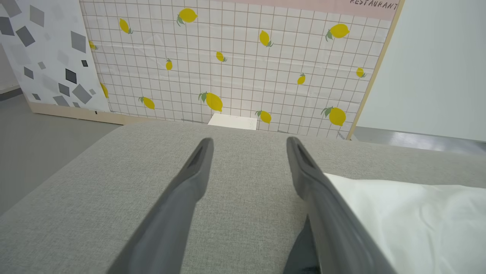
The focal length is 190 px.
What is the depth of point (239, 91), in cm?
84.2
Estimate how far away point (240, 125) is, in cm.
83.2
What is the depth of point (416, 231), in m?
0.205
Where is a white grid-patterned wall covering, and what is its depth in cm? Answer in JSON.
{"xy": [252, 80], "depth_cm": 81.0}
